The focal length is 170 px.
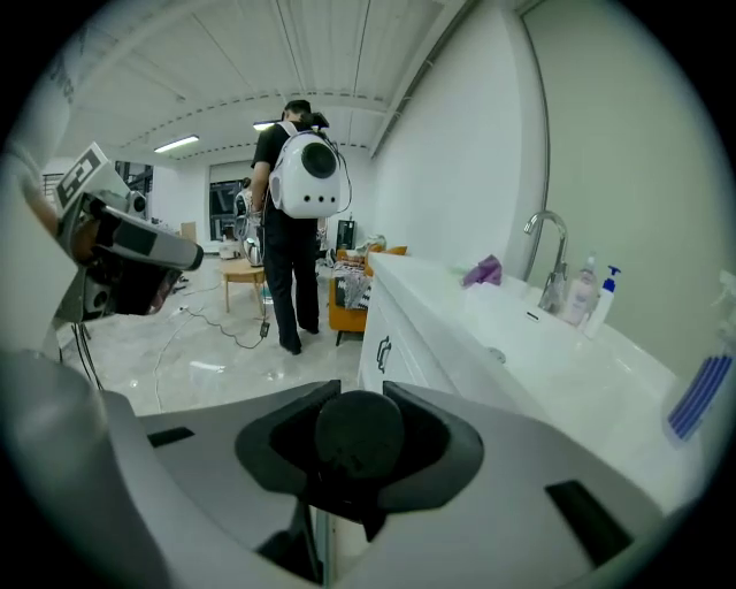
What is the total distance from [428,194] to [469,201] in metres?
0.53

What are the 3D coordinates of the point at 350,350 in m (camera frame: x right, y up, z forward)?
(-0.108, -0.410, 1.324)

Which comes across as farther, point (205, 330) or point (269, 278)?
point (205, 330)

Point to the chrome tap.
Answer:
[560, 269]

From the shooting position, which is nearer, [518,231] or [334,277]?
[518,231]

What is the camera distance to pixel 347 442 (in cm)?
7.2

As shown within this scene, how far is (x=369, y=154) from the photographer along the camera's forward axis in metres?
3.35

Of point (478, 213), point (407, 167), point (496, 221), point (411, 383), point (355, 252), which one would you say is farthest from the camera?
point (355, 252)

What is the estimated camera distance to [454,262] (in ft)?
2.97

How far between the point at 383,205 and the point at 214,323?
274.1cm

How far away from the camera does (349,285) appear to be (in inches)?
45.12

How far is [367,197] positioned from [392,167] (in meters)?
1.67

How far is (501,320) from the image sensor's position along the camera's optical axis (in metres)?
0.46

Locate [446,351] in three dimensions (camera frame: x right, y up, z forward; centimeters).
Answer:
(9.9, -6.4, 19.1)

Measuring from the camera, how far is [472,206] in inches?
29.55

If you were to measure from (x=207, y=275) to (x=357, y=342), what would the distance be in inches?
114.83

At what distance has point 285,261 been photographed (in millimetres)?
1037

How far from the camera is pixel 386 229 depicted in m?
2.34

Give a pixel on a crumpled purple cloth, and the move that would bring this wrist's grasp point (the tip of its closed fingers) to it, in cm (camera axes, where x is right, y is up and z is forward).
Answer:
(483, 273), offset (46.8, 14.9, 48.2)
